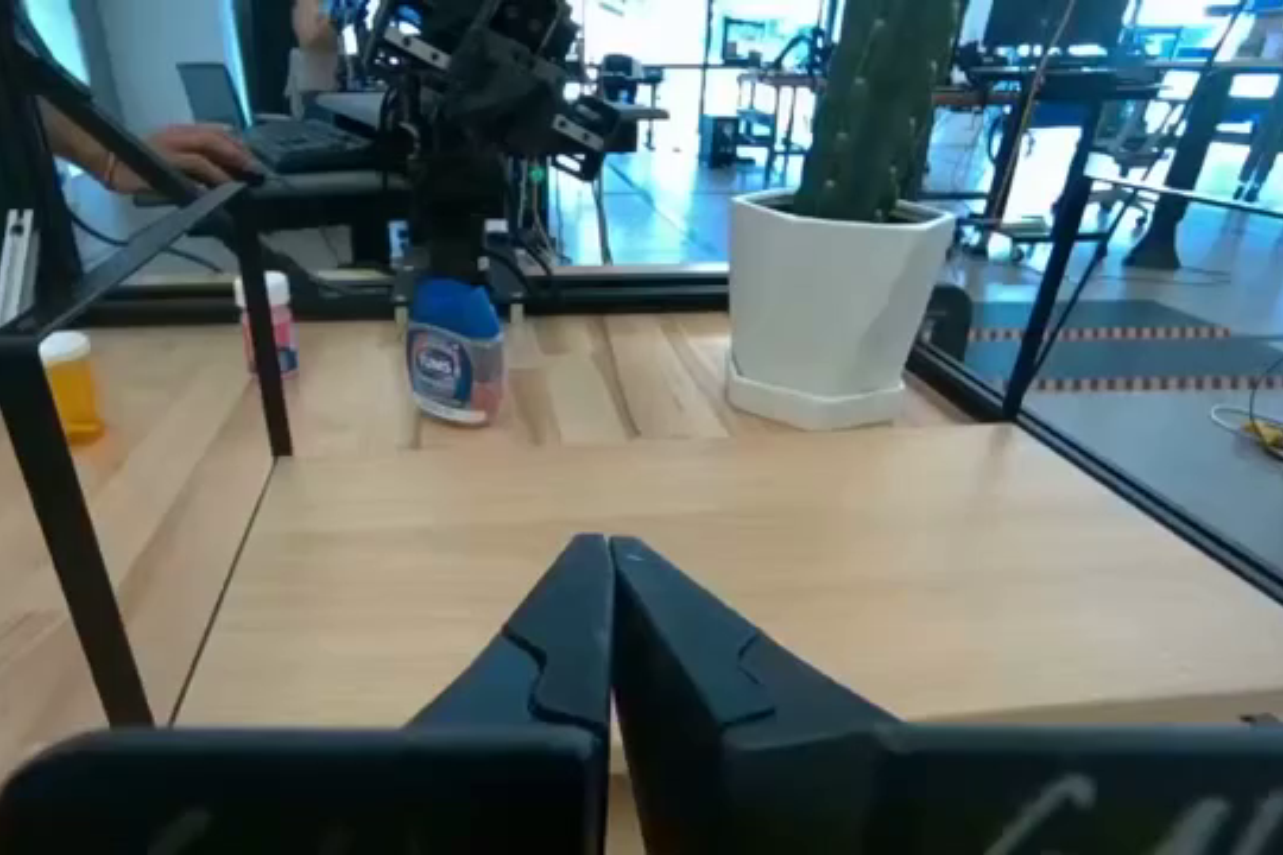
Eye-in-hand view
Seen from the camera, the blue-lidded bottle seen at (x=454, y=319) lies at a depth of 49.3 cm.
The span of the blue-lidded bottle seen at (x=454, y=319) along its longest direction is 9.3 cm.
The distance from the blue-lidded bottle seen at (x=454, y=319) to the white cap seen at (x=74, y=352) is 24.1 cm.
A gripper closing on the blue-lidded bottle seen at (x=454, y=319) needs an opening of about 6.6 cm.
